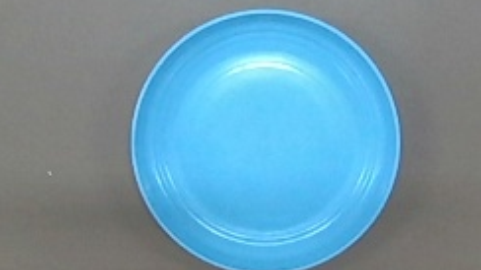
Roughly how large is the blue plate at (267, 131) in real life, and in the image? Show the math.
Physical size ≈ 19.6 cm
Edges: (171, 236), (359, 48)
Apparent size = √((359 - 171)² + (236 - 48)²) = 266 px
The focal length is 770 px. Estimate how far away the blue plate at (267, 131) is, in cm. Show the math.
Distance from the camera = focal length × physical size / apparent size = 770 × 19.6 / 266 = 56.7 cm
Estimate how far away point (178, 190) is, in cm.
57.7
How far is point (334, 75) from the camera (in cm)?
56.9
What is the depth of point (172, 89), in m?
0.56
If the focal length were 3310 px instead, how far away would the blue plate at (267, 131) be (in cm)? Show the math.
Distance from the camera = focal length × physical size / apparent size = 3310 × 19.6 / 266 = 243.9 cm
